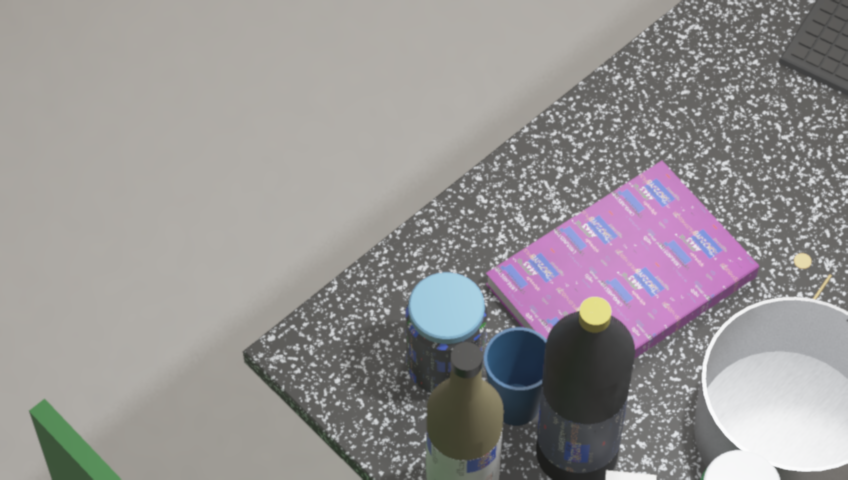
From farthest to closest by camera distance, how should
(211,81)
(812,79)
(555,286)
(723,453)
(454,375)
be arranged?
(211,81) > (812,79) > (555,286) > (723,453) > (454,375)

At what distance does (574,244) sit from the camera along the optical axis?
2572mm

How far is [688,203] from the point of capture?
2.60 metres

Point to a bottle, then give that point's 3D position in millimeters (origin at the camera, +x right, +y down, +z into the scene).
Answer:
(584,393), at (156, 149, 2258)

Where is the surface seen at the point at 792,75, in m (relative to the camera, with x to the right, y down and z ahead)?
(0.431, -0.193, 2.717)

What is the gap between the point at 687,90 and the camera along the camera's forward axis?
2706mm

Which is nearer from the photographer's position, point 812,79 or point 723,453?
point 723,453

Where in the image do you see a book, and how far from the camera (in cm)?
[628, 262], 256.0 cm

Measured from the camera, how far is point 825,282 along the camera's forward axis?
2572 mm

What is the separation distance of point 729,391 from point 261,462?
1.04m

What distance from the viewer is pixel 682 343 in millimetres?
2538

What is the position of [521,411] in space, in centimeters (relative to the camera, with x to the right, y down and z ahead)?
(10.3, 18.1, 244.7)

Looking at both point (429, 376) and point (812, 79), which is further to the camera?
point (812, 79)

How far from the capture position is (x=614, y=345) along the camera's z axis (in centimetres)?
223.4

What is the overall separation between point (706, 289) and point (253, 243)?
1154 mm

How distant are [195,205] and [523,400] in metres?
1.27

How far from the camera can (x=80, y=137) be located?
3643 millimetres

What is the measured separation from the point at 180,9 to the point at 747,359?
1.54m

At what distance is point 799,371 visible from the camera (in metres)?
2.52
